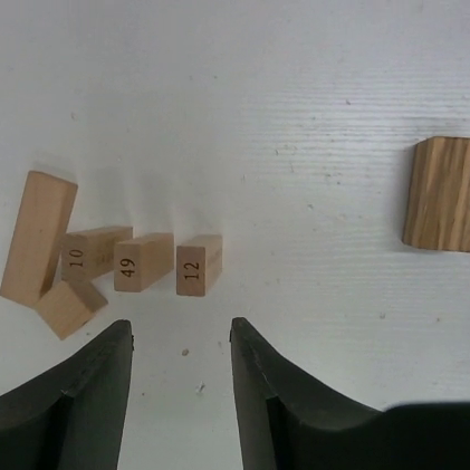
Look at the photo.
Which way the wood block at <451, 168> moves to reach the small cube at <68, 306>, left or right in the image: left.
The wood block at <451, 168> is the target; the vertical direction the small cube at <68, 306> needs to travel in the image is up.
